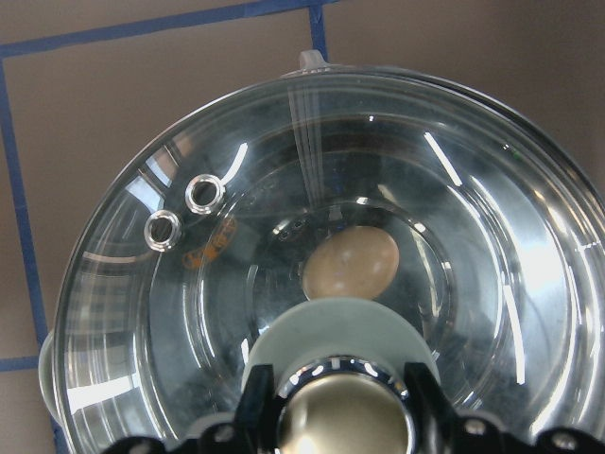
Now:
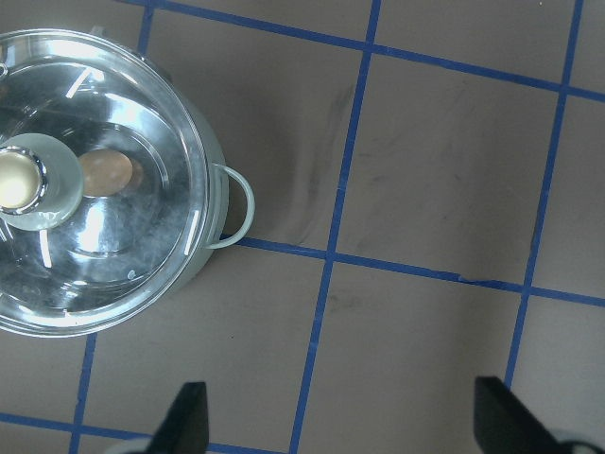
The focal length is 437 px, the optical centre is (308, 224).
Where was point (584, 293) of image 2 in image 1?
out of view
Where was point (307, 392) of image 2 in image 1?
out of view
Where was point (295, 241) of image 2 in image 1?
out of view
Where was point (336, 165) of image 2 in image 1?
out of view
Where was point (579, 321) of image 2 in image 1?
out of view
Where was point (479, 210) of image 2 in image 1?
out of view
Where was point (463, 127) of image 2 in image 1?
out of view
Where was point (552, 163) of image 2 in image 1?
out of view
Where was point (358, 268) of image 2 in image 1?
out of view
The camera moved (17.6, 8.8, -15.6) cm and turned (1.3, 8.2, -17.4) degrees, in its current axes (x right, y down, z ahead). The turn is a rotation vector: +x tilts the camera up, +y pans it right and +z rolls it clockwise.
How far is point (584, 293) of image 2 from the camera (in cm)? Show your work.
Match in image 1: out of view, so can't triangulate
Depth by eye ≈ 51.6 cm
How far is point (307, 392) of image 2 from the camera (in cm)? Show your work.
Match in image 1: out of view, so can't triangulate
Depth by eye ≈ 49.7 cm
